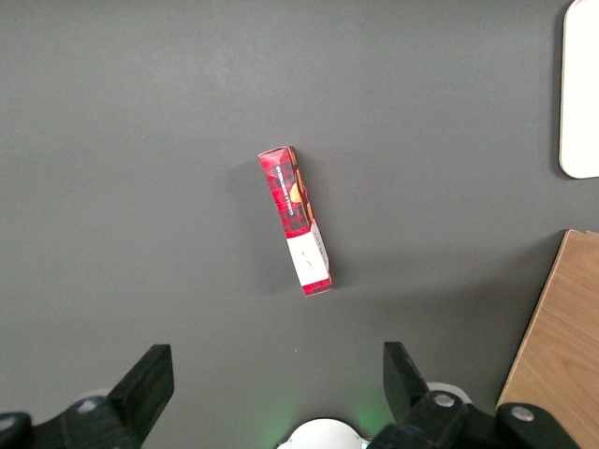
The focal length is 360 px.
In the actual world, point (x=158, y=226) is how far from point (x=571, y=206) (centimeters)?
Answer: About 68.1 cm
How far is point (x=164, y=207) away from point (x=345, y=146) (centimeters)?
Answer: About 31.5 cm
Point (x=37, y=288) from point (x=216, y=368), distance (centimeters)?
Answer: About 34.7 cm
I want to know how far point (x=216, y=368) is from the camera. Use centimeters.
Answer: About 66.3 cm
